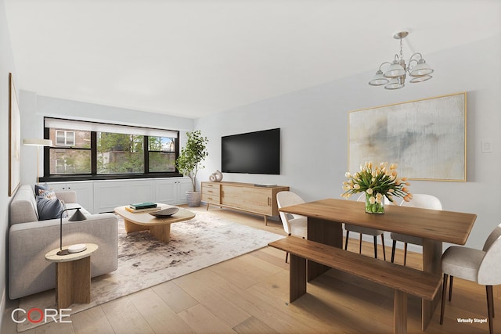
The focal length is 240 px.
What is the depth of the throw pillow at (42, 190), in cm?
372.9
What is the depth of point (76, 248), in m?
1.989
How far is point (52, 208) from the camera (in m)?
2.387
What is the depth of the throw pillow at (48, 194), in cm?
355.7
